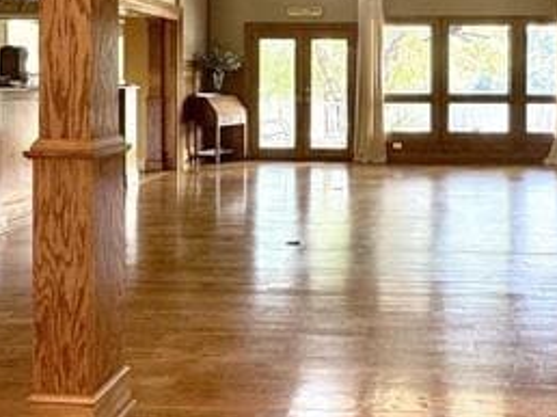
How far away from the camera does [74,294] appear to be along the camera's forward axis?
8.54 feet

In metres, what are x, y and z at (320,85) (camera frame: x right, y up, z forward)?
(0.64, 1.86, 10.93)

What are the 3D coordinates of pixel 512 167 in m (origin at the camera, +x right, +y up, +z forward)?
(3.26, 0.55, 9.87)

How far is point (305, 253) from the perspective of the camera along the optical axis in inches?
202

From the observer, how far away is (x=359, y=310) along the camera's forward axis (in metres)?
3.89

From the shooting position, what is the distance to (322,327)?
3666 mm

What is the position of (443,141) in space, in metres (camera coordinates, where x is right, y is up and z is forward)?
(2.44, 0.98, 10.58)

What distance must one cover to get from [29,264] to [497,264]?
3014 millimetres

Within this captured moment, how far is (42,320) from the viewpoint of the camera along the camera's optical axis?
2.63 metres

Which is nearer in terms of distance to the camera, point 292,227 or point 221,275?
point 221,275

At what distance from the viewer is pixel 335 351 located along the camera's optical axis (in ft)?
11.0

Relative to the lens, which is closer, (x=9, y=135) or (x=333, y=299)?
(x=333, y=299)

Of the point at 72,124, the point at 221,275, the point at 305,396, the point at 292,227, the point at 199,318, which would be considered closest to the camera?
the point at 72,124

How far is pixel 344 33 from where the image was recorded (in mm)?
10705

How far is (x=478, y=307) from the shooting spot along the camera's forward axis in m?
3.83

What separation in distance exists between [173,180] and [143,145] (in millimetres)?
971

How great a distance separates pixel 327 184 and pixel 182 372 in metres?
5.41

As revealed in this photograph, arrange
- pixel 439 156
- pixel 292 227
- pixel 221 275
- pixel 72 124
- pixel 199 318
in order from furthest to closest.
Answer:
pixel 439 156
pixel 292 227
pixel 221 275
pixel 199 318
pixel 72 124

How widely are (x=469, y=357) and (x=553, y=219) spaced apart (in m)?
3.31

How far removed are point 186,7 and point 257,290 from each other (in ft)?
22.0

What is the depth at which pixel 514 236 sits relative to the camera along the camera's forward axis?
545cm

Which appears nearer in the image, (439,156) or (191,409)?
(191,409)

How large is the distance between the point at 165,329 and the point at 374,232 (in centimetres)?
243
